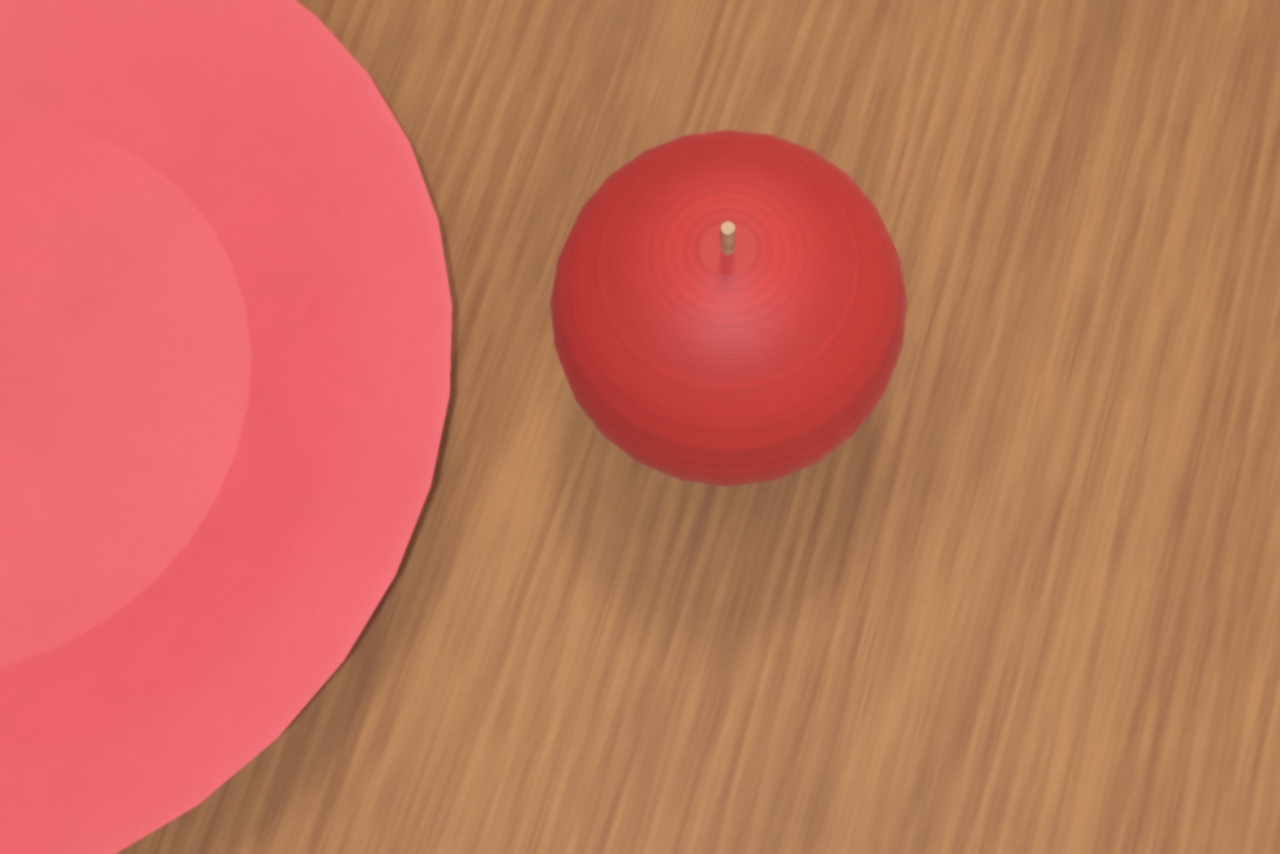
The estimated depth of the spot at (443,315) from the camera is 33 cm.
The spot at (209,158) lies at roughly 36 cm from the camera.
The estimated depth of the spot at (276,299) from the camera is 35 cm.
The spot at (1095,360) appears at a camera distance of 35 cm.
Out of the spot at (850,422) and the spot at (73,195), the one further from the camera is the spot at (73,195).
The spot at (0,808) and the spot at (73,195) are 14 cm apart.
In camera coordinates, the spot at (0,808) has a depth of 32 cm.
